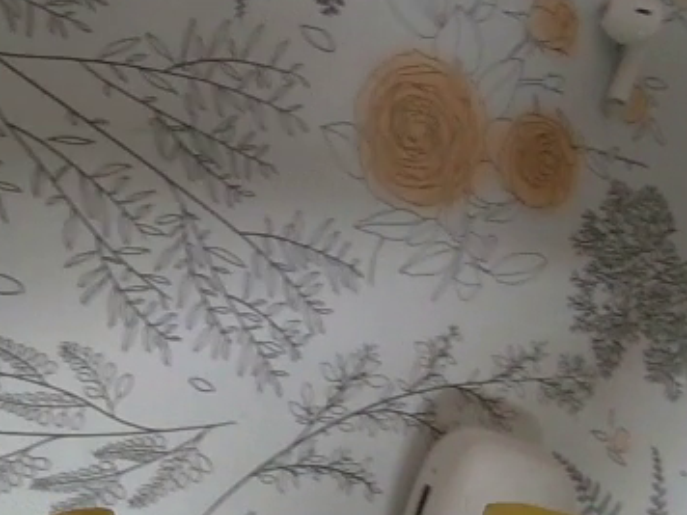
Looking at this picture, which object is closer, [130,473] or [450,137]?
[130,473]

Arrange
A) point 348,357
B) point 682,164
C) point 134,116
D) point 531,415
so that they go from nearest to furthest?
point 134,116 → point 348,357 → point 531,415 → point 682,164

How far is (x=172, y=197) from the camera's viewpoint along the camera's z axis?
0.160 metres

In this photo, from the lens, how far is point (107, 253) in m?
0.153

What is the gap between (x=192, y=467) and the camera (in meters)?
0.163

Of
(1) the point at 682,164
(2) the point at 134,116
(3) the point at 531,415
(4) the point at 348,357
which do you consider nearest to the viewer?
(2) the point at 134,116

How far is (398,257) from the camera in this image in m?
0.191

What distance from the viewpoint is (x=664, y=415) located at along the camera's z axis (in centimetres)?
24.6

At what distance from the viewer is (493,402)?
0.208 m

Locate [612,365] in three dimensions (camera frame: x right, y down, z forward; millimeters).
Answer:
(81, 33, 233)

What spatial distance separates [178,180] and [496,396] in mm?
106

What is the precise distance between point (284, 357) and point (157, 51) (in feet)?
0.243

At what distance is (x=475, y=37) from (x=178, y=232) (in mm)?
98

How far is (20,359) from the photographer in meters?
0.144

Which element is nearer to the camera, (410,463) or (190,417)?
(190,417)

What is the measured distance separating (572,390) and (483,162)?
73 mm

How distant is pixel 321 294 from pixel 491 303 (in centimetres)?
5.3

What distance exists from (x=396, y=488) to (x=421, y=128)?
0.092 m

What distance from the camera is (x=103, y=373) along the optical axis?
0.501 feet

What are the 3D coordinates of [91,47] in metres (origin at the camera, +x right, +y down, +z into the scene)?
(-0.052, -0.043, 0.150)

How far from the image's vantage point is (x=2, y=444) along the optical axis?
14.2 cm

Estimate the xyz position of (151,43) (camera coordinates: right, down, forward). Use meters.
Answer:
(-0.041, -0.045, 0.157)
